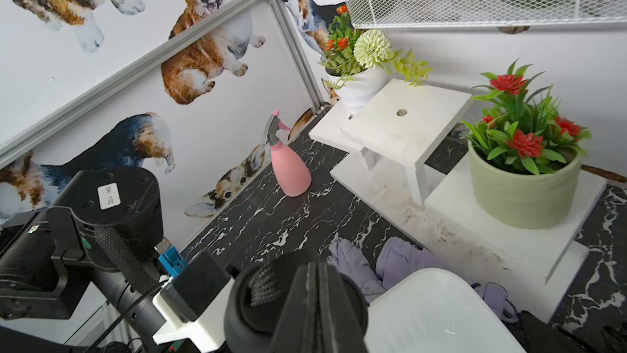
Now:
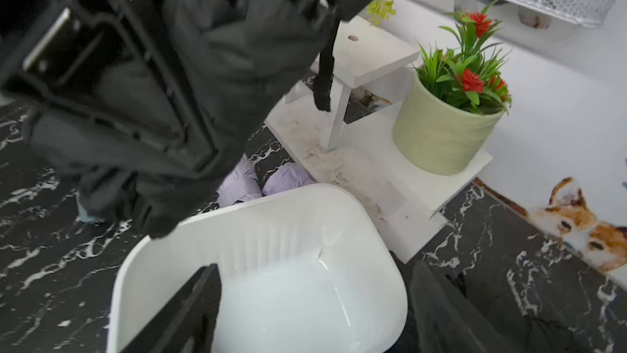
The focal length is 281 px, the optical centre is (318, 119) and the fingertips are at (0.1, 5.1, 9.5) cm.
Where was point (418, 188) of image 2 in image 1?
[526, 245]
